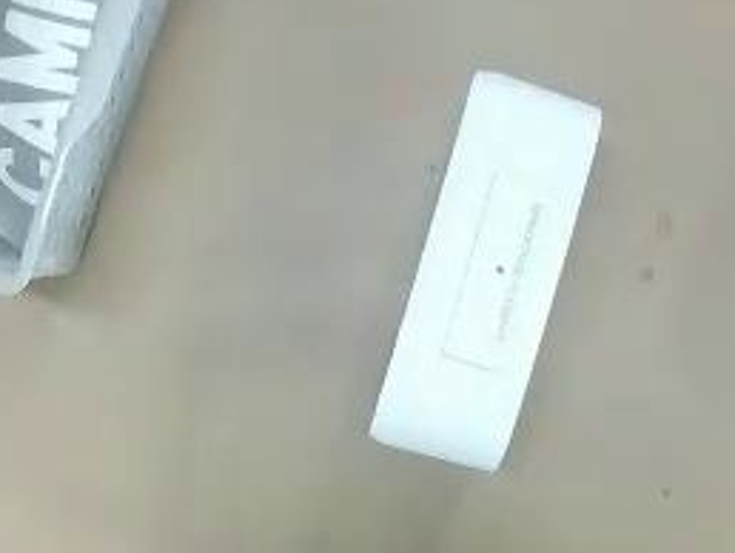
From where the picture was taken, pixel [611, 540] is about 40.2 centimetres away.
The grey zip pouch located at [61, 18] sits 39.3 centimetres from the camera.
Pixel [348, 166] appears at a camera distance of 41.5 centimetres.
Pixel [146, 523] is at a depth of 41.4 centimetres.
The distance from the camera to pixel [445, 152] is 41.3 centimetres.
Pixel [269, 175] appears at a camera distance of 41.7 centimetres.
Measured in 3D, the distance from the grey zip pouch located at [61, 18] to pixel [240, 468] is 19.7 centimetres.
